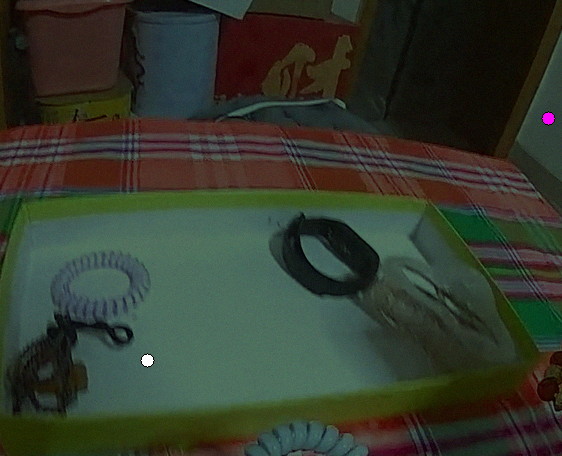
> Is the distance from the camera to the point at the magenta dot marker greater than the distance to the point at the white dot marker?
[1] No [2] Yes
2
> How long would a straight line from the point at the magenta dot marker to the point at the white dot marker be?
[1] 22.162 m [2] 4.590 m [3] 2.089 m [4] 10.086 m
3
